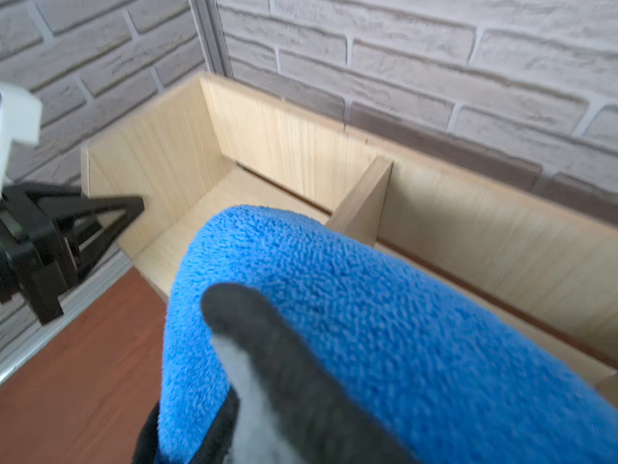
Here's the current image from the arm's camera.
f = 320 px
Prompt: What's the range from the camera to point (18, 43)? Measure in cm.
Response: 41.8 cm or so.

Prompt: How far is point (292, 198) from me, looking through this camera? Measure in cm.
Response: That's 35.4 cm.

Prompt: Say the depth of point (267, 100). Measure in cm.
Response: Its depth is about 27.2 cm.

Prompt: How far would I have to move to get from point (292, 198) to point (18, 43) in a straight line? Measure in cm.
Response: Straight line: 41.8 cm.

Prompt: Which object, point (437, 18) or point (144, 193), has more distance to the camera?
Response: Farther: point (437, 18)

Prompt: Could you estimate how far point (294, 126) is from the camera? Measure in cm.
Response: Point (294, 126) sits about 26.5 cm away.

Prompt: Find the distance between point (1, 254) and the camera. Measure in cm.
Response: About 21.0 cm.

